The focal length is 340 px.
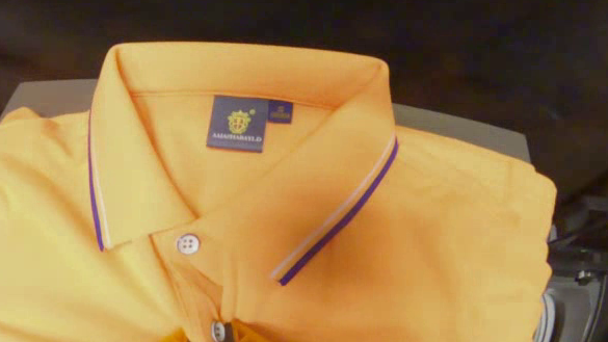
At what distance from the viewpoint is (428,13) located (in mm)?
479

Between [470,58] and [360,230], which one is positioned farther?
[470,58]

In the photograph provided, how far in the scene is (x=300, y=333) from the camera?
0.121m

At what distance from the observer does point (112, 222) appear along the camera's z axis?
0.133 m

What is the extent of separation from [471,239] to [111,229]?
0.171m

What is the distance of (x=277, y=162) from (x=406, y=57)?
22.42 inches

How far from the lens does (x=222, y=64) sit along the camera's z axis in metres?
0.157

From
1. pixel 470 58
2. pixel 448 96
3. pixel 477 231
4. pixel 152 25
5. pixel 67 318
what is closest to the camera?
pixel 67 318

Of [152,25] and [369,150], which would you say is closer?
[369,150]

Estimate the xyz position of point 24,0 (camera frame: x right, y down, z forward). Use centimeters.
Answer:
(-43.6, -36.4, 34.4)

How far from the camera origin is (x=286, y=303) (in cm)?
12.7

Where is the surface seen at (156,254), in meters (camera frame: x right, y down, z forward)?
(-0.063, 0.041, 0.130)

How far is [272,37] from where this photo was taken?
1.839ft

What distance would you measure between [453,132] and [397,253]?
0.088m

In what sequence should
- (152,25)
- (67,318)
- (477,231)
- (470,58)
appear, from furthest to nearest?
1. (470,58)
2. (152,25)
3. (477,231)
4. (67,318)

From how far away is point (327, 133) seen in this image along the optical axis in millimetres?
150

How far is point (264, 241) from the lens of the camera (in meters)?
0.135

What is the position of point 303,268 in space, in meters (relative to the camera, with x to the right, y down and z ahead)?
(0.001, 0.046, 0.134)

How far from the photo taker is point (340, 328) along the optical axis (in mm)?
122

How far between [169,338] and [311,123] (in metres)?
0.128

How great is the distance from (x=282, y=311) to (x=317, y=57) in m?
0.130

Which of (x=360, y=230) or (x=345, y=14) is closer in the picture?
(x=360, y=230)

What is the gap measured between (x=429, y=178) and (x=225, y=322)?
0.391ft
